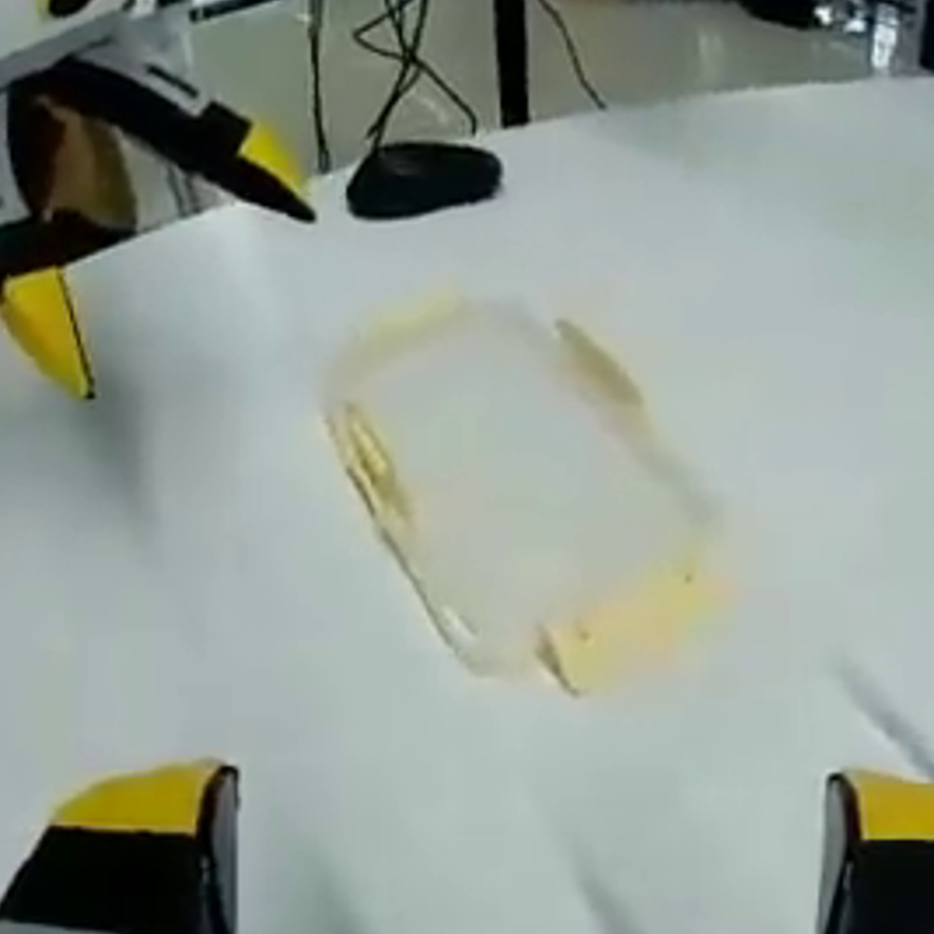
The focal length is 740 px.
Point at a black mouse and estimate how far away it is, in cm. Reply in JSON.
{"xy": [407, 180], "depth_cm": 44.2}
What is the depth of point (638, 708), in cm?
21.3
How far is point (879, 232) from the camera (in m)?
0.431
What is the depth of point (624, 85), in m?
2.661
